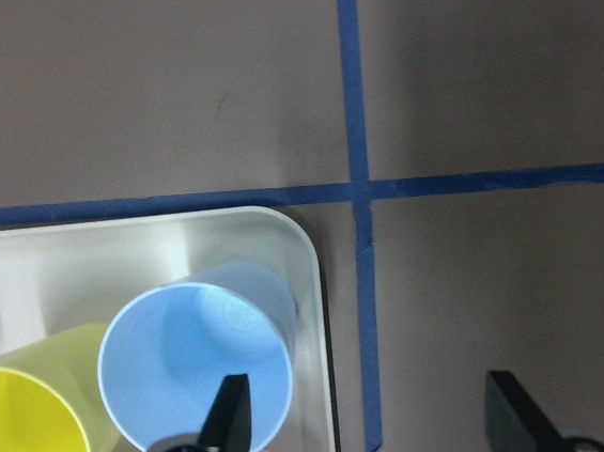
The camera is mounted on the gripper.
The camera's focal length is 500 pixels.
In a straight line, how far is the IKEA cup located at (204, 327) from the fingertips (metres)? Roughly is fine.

0.13

